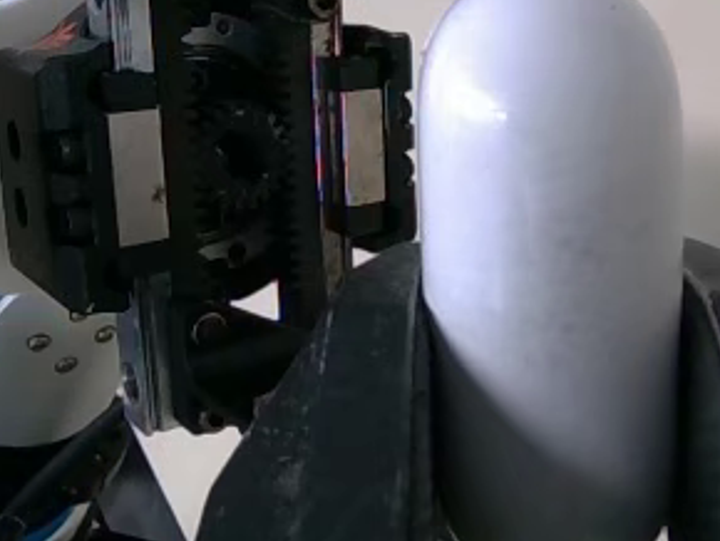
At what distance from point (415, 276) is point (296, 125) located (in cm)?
6.8

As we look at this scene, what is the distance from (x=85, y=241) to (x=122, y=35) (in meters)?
0.029

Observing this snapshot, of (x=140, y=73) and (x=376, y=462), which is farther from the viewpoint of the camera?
(x=140, y=73)

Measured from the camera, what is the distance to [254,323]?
0.148 m

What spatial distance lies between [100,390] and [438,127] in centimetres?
23.3

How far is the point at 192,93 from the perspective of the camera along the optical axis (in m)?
0.138

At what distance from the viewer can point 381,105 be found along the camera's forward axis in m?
0.152

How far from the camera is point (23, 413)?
27.9 centimetres

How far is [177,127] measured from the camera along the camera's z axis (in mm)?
136

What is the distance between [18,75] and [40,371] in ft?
0.491

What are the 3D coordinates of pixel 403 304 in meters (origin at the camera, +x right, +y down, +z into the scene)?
(0.004, 0.003, 0.079)

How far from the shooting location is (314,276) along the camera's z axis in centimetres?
15.0

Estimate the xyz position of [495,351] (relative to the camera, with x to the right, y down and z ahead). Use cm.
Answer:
(1.0, 0.6, 7.2)

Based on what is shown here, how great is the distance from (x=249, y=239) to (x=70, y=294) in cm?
2.6

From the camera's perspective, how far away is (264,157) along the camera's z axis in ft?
0.481

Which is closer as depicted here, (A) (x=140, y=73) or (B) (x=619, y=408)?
(B) (x=619, y=408)

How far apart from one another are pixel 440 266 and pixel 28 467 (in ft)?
0.806

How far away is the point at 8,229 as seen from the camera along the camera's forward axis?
0.155m

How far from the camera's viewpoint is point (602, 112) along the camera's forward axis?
0.069 meters

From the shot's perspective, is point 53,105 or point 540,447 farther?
point 53,105

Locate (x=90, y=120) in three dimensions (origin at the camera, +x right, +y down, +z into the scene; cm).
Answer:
(-3.5, -2.0, 13.1)
